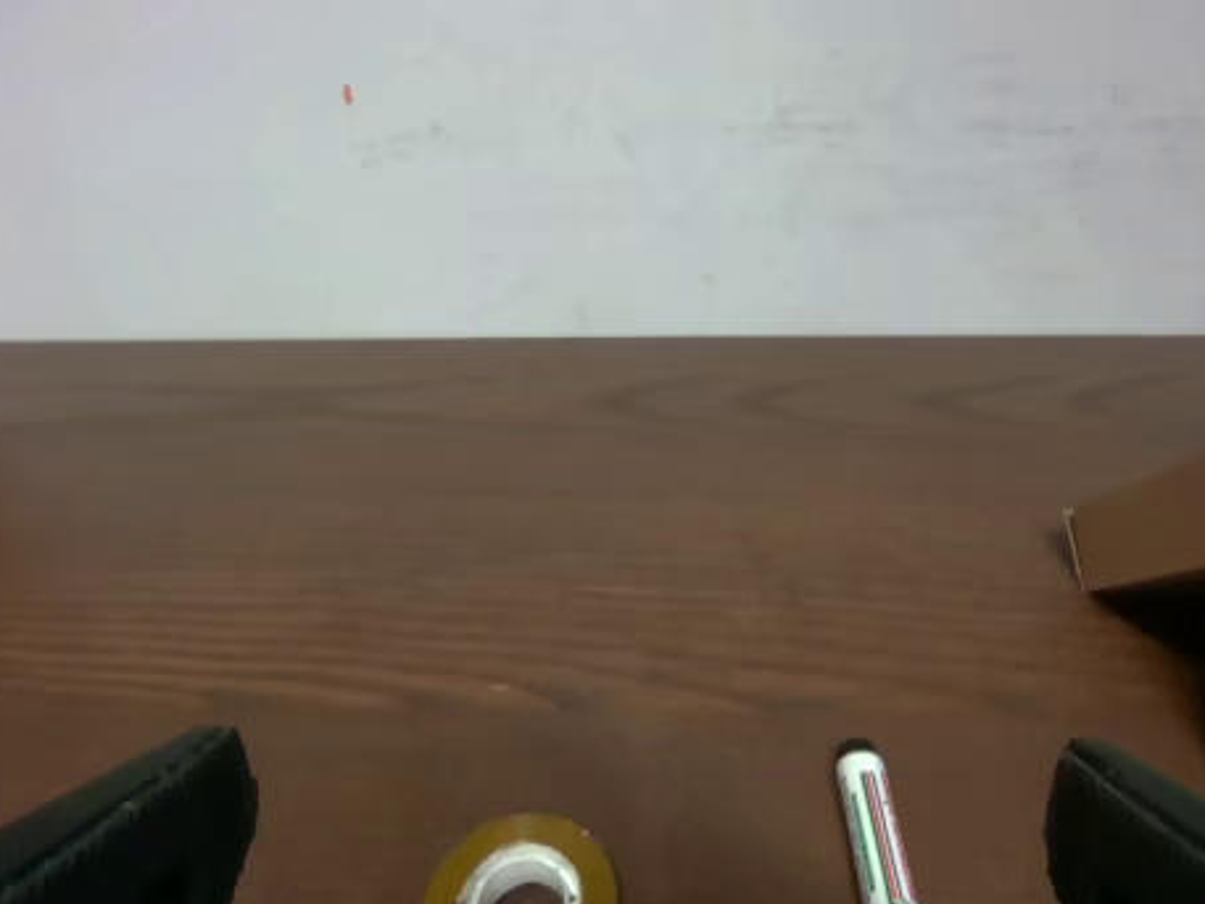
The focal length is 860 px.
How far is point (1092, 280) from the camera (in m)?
0.56
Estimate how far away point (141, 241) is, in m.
0.58
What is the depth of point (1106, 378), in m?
0.55
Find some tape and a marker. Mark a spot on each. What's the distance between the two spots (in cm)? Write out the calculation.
Tape: pixel (526, 847), depth ≈ 25.2 cm
Marker: pixel (860, 773), depth ≈ 27.5 cm
Difference across the image ≈ 10.6 cm
Depth difference = 27.5 - 25.2 = 2.3 cm
Straight-line distance = sqrt(difference across the image^2 + depth difference^2) = sqrt(10.6^2 + 2.3^2) = 10.8 cm
